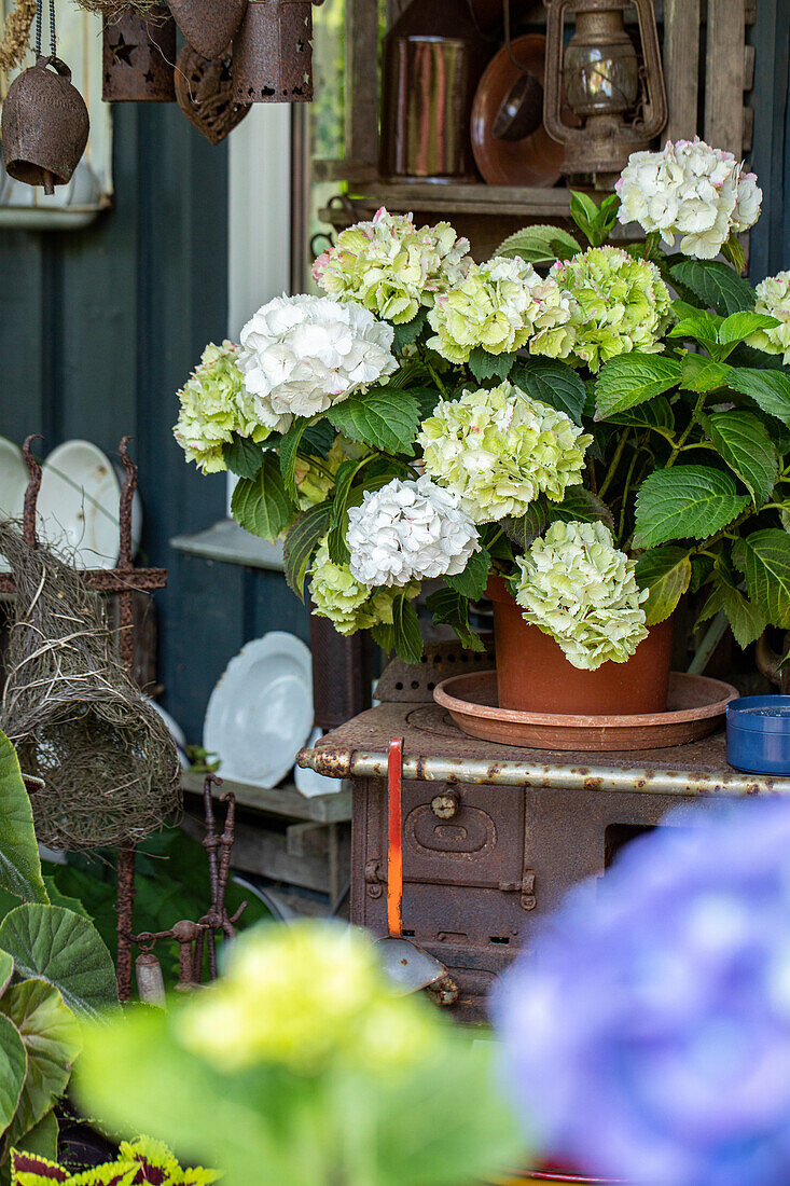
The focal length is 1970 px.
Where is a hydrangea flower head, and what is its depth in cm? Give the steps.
Location: (305, 1007)
Edges: (191, 1003), (428, 1015)
Size in pixels = sqrt((428 - 191)^2 + (1015 - 1003)^2) = 237 px
True size: about 11.9 cm
Depth = focal length * true size / size in pixels = 1970 * 11.9 / 237 = 98.9 cm
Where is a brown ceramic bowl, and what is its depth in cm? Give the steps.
Location: (514, 152)
Edges: (511, 43), (516, 184)
Size in pixels = sqrt((516 - 511)^2 + (184 - 43)^2) = 141 px
True size: about 20.2 cm
Depth = focal length * true size / size in pixels = 1970 * 20.2 / 141 = 282.2 cm
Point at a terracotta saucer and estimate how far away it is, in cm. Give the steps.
Location: (587, 731)
Edges: (433, 698), (722, 716)
Size in pixels = sqrt((722 - 433)^2 + (716 - 698)^2) = 290 px
True size: about 30.6 cm
Depth = focal length * true size / size in pixels = 1970 * 30.6 / 290 = 207.9 cm
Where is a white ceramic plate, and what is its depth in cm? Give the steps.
Location: (261, 711)
Edges: (239, 782), (283, 631)
Size in pixels = sqrt((283 - 239)^2 + (782 - 631)^2) = 157 px
True size: about 27.1 cm
Depth = focal length * true size / size in pixels = 1970 * 27.1 / 157 = 340.0 cm
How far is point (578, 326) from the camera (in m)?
2.00
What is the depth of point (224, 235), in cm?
342.3
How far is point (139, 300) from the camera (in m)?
3.54
